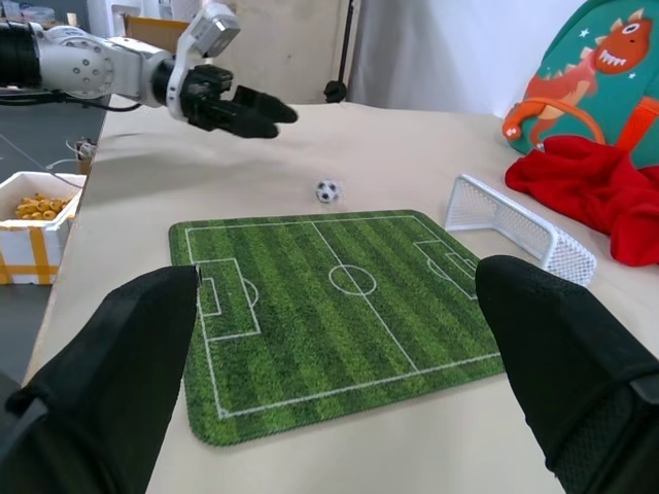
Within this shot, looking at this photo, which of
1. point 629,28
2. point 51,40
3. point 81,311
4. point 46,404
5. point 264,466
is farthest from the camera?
point 629,28

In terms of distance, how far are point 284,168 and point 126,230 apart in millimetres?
197

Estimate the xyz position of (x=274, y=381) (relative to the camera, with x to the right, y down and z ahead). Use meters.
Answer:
(-0.025, 0.064, 0.191)

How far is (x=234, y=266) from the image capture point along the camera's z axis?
10.60 inches

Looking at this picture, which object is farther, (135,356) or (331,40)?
(331,40)

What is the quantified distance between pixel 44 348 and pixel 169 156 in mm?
282

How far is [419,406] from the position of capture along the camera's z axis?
7.54 inches

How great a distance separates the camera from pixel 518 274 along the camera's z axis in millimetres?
81

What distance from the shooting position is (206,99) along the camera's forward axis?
0.382 meters

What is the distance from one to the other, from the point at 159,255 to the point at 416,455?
19.9 centimetres

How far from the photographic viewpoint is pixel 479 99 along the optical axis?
0.923m

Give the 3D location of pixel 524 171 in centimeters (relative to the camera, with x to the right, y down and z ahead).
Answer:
(23.7, -9.0, 48.2)

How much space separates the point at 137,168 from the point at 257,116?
129 millimetres

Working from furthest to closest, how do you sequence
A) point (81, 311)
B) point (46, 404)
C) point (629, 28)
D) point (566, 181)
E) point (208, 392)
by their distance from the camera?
1. point (629, 28)
2. point (566, 181)
3. point (81, 311)
4. point (208, 392)
5. point (46, 404)

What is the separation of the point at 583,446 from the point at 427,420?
12.8 centimetres

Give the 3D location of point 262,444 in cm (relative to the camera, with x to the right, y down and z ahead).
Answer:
(-2.6, 8.1, 16.5)

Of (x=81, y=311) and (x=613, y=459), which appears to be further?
(x=81, y=311)

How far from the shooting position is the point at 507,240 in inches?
14.27

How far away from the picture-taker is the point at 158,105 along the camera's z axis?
408mm

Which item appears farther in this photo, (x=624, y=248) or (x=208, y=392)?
(x=624, y=248)

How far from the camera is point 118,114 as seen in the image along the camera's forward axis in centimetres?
53.3

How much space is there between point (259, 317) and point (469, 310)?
133mm

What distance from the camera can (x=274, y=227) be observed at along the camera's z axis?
0.322 metres
